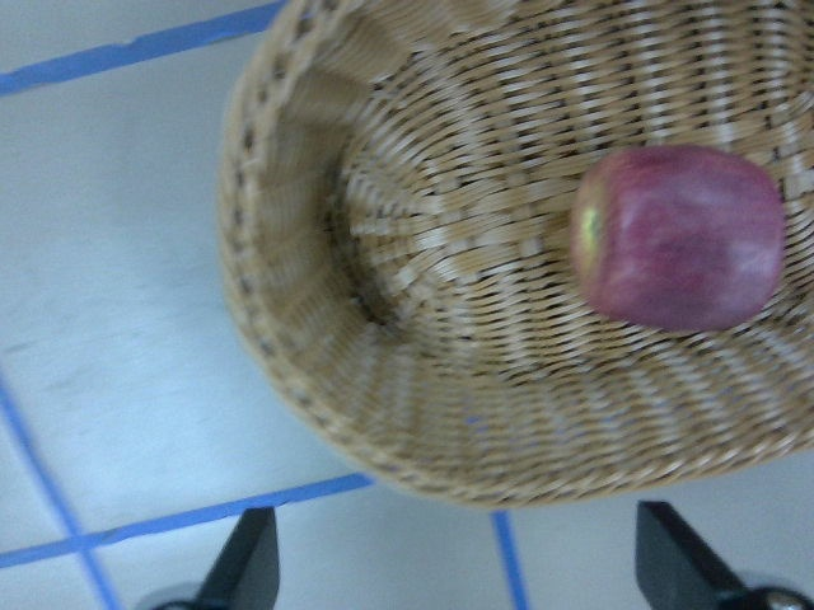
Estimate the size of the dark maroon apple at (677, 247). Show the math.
Actual size: about 7.0 cm
Endpoints: (677, 146), (677, 329)
Size in pixels = 329 - 146 = 183 px
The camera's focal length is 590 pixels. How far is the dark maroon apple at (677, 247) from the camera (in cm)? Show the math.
Distance = focal length * actual size / size in pixels = 590 * 7.0 / 183 = 22.6 cm
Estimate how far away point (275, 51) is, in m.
0.196
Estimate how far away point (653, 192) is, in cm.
21.2
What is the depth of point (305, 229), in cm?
25.8
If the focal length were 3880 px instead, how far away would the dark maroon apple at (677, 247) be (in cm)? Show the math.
Distance = focal length * actual size / size in pixels = 3880 * 7.0 / 183 = 148.4 cm
